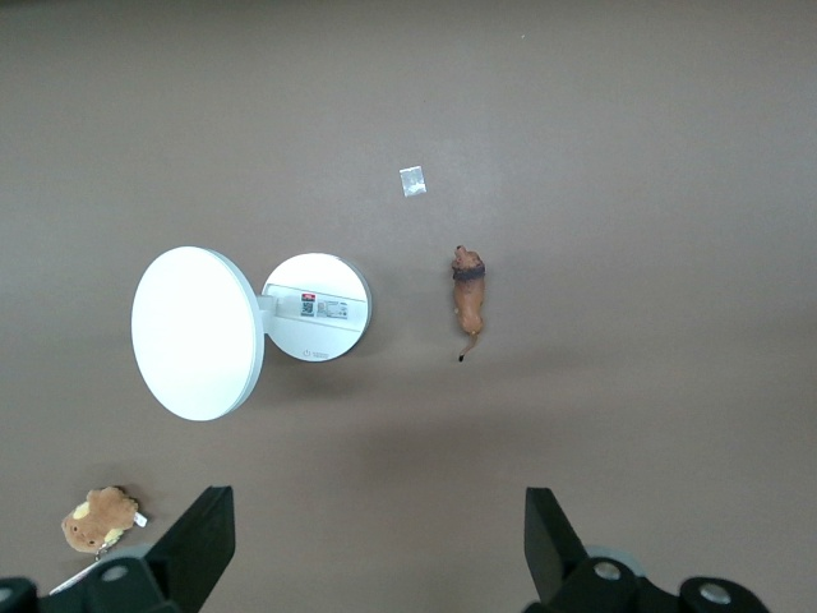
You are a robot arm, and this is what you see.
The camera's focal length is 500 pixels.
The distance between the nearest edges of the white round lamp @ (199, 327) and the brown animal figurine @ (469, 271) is 0.092 meters.
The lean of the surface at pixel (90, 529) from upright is 80°.
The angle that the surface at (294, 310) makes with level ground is 7°.
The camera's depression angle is 84°.
